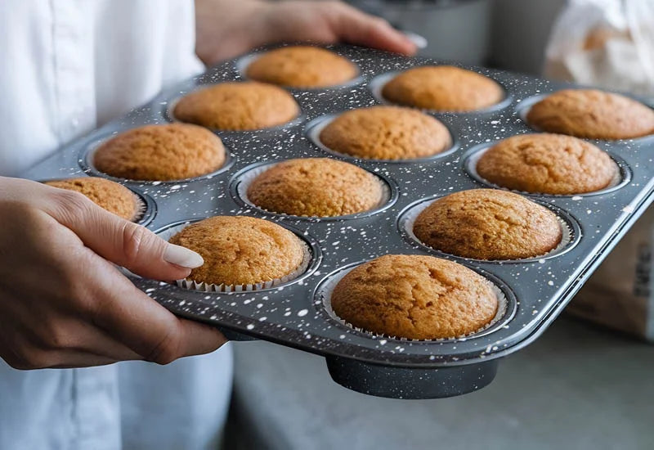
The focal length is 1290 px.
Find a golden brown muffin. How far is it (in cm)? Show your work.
Pixel: (414, 297)
Edge pixels: (333, 294), (498, 302)
Size in the image = √((498 − 333)² + (302 − 294)²) = 165 px
Real size ≈ 6.3 cm
Distance = focal length × real size / size in the image = 1290 × 6.3 / 165 = 49.3 cm
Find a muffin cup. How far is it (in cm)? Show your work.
Pixel: (481, 331)
Edge pixels: (318, 299), (509, 318)
Size in the image = √((509 − 318)² + (318 − 299)²) = 192 px
Real size ≈ 7.5 cm
Distance = focal length × real size / size in the image = 1290 × 7.5 / 192 = 50.4 cm
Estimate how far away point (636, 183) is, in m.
0.582
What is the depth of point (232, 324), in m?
0.472
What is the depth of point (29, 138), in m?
0.590
